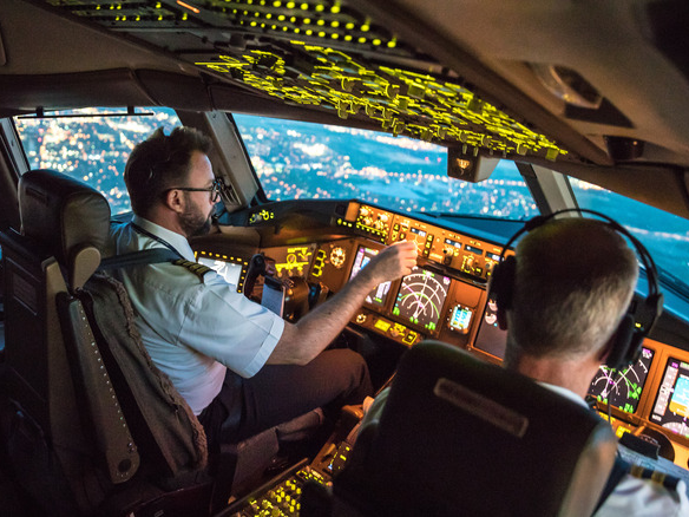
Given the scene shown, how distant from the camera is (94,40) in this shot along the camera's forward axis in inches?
92.8

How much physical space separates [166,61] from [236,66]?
71 centimetres

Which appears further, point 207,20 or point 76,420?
point 76,420

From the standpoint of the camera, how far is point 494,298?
112 centimetres

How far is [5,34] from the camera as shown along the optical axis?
2.56 meters

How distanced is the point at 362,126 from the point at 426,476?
171 centimetres

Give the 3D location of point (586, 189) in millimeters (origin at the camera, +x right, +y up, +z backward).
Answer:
(1099, 313, -2409)

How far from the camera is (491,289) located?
1099 millimetres

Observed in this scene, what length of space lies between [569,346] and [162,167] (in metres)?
1.41

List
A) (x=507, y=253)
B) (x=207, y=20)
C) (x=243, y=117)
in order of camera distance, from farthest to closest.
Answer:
(x=243, y=117)
(x=507, y=253)
(x=207, y=20)

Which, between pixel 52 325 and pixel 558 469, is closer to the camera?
pixel 558 469

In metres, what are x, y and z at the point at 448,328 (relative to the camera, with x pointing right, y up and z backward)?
(0.51, -0.34, -2.58)

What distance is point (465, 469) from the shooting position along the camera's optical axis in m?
0.78

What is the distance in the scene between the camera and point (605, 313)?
0.88 m

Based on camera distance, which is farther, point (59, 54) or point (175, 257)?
point (59, 54)

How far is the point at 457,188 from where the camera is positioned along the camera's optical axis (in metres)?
2.68

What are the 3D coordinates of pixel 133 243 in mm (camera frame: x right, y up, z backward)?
(-718, 50, -1772)

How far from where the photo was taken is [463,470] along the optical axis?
79cm

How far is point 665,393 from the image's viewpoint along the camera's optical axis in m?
1.99

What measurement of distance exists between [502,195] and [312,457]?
62.4 inches

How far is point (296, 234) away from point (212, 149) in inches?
32.0

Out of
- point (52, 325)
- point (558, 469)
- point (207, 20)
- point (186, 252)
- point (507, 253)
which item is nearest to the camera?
point (558, 469)

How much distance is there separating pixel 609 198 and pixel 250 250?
1.85 meters
